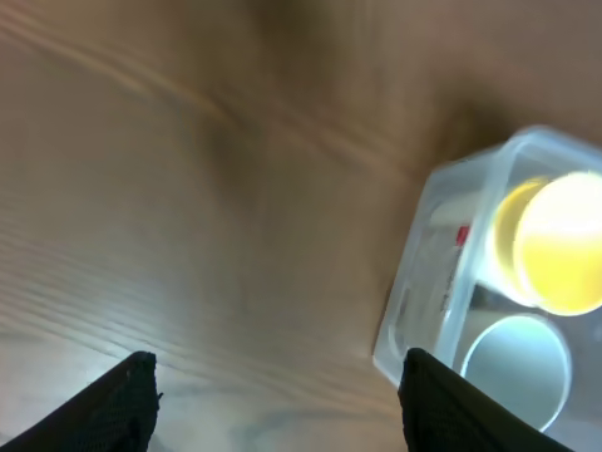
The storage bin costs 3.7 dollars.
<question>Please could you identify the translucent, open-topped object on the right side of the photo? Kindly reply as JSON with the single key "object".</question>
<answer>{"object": "plastic bin"}</answer>
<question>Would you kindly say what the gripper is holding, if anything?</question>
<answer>Nothing</answer>
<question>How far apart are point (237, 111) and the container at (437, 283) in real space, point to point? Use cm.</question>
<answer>17.5 cm.</answer>
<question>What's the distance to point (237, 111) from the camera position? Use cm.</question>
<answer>28.5 cm.</answer>
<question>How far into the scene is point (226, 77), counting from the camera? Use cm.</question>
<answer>28.2 cm.</answer>
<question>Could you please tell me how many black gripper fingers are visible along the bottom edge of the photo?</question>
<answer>Two black gripper fingers are visible.</answer>
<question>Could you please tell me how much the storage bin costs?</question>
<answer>3.7 dollars</answer>
